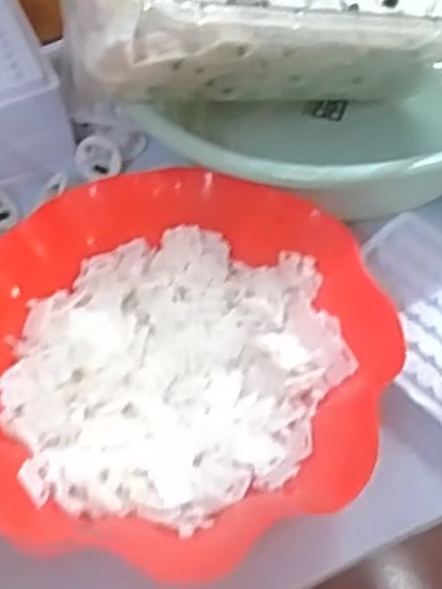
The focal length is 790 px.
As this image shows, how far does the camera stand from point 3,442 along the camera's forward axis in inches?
15.50

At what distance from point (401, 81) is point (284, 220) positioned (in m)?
0.169

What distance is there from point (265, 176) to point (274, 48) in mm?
72

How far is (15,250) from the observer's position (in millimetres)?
443

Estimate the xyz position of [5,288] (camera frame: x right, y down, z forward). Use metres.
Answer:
(-0.123, -0.004, 0.444)

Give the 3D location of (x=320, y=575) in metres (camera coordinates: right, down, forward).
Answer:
(0.049, 0.137, 0.395)

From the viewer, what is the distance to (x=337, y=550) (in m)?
0.402

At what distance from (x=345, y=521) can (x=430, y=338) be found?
0.113 metres

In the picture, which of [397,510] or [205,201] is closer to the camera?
[397,510]

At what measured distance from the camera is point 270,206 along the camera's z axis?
0.456m

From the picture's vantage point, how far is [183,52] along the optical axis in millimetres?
376

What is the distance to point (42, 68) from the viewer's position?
1.649ft

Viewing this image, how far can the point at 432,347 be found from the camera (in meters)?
0.444

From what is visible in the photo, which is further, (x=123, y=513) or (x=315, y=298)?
(x=315, y=298)

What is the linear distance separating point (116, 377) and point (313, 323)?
110mm

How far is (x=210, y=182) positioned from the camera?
454 millimetres

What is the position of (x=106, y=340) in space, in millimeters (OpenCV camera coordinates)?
(-62, 25, 425)

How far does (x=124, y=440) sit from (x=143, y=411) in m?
0.019

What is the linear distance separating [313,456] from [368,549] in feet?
0.184

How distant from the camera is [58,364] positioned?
1.367 feet

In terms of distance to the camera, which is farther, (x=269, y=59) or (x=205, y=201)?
(x=205, y=201)
